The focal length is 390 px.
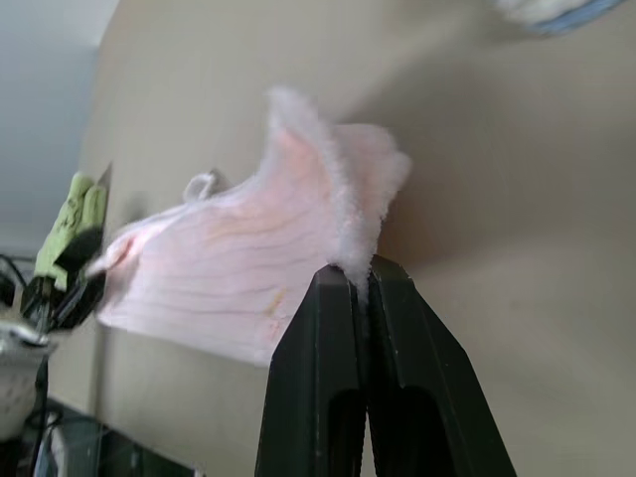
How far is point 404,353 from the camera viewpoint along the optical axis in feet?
0.206

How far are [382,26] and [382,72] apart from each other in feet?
0.090

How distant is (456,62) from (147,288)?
0.293 m

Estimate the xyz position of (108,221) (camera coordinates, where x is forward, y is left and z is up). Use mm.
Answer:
(570, 301, 24)

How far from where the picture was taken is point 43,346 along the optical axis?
1.262 feet

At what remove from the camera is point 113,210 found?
0.554 metres

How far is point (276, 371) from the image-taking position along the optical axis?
0.065 meters

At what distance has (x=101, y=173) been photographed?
658mm

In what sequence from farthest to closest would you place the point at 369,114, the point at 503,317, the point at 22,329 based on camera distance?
the point at 22,329, the point at 369,114, the point at 503,317

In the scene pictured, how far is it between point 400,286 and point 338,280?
12mm

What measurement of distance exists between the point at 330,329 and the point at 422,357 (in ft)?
0.051

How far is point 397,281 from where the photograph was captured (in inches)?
2.99

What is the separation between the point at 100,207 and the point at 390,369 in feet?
2.061

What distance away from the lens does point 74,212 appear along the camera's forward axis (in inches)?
22.35

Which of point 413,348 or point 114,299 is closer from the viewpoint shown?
point 413,348

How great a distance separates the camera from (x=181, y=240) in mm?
286

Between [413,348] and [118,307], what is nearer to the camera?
[413,348]

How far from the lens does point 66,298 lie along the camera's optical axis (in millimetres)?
393

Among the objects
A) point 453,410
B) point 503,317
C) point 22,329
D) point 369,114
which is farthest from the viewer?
point 22,329

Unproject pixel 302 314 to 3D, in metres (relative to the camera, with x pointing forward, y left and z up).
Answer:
(0.073, 0.002, -0.014)

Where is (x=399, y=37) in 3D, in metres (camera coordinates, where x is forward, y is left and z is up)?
(0.191, -0.042, 0.098)

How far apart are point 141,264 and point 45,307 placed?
12.0 centimetres
